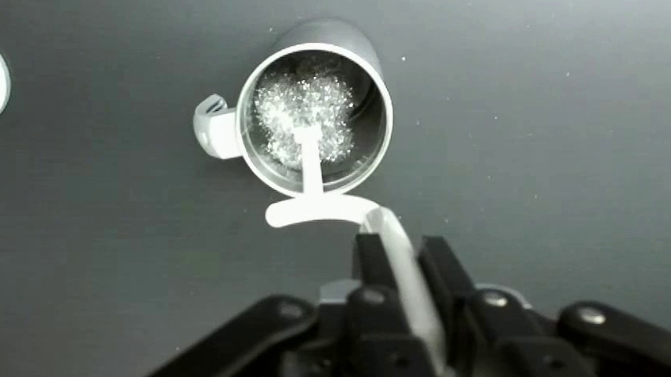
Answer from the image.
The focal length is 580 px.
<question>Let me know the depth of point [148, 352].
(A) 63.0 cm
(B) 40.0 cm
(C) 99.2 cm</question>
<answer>A</answer>
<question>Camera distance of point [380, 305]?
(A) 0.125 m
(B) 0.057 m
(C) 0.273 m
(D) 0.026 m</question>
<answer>A</answer>
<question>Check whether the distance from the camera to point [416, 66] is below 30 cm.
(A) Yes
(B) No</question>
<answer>B</answer>
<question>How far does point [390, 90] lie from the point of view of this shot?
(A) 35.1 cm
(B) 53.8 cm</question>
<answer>B</answer>
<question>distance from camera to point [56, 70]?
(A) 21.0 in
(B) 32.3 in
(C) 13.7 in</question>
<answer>A</answer>
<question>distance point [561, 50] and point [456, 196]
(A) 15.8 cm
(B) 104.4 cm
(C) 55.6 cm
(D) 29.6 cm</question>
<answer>A</answer>
